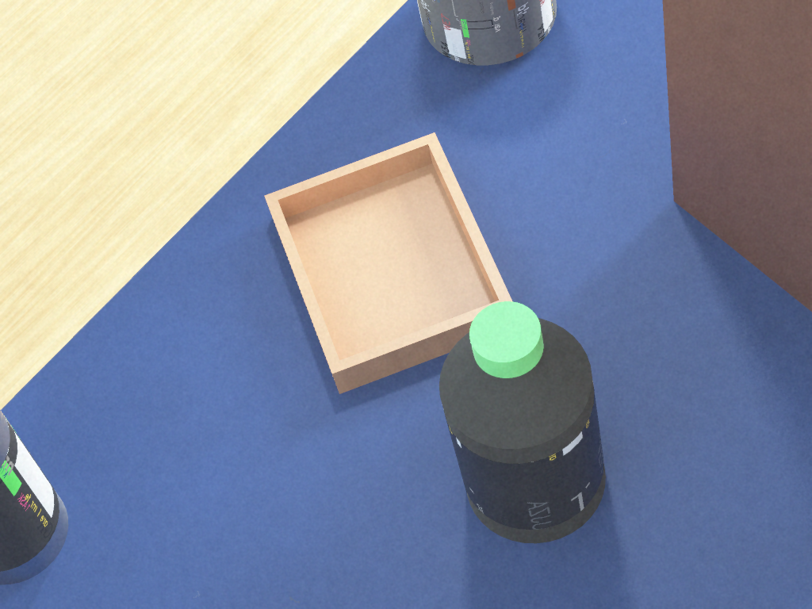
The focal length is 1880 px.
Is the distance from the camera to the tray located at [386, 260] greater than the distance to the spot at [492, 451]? Yes
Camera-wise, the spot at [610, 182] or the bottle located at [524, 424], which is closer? bottle located at [524, 424]
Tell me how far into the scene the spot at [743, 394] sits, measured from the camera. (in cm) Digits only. 90.5
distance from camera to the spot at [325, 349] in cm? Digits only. 93.1
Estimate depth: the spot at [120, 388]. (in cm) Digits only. 96.2
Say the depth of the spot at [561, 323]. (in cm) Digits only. 94.2
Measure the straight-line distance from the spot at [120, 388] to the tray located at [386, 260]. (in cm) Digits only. 15.2
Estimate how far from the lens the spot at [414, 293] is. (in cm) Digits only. 96.2
